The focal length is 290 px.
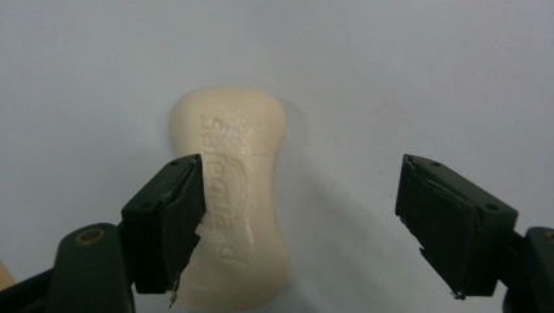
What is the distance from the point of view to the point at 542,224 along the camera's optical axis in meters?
0.147

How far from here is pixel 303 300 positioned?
0.134 meters

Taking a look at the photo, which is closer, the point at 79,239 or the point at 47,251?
the point at 79,239

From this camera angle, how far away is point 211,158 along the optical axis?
0.400 feet

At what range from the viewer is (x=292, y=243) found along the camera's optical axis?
0.453ft

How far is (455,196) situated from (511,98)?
12.9 centimetres

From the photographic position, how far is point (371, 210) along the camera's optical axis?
0.469 feet

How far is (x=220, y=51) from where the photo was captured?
155 mm

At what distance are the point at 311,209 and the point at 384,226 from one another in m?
0.038

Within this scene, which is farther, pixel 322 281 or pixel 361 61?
pixel 361 61

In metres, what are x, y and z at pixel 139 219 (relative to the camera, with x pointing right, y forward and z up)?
(-0.031, 0.064, -0.014)

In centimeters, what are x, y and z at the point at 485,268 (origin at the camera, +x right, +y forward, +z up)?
(4.9, 6.7, -2.7)

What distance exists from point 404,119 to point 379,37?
0.050m

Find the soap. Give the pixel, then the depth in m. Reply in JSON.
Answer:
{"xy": [242, 196], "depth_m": 0.119}

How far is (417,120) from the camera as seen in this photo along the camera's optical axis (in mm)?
153

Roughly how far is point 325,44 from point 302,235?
10.4 cm

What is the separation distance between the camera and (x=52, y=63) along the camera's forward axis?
0.149m

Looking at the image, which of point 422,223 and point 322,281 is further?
point 322,281
